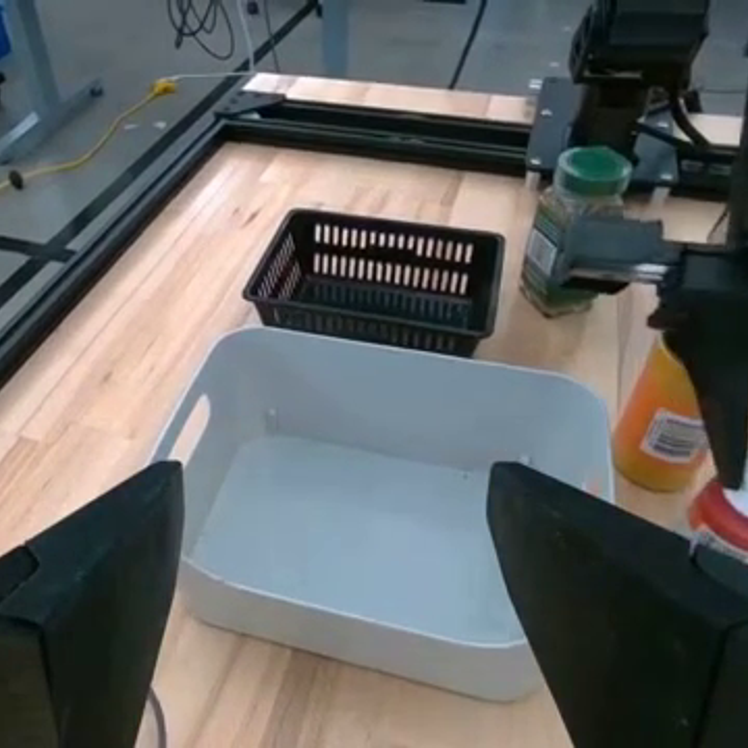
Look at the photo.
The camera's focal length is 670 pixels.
- To slide the green jar to the horizontal centre of the photo, which way should it move, left or right?
1: right 2: left
- 2: left
- Starting from the centre of the picture, which direction leads away from the green jar, right or left?
1: left 2: right
- 1: left
- Is a small leftward camera yaw a good way to centre the orange spice bottle at [659, 443]?
1: yes 2: no
- 2: no
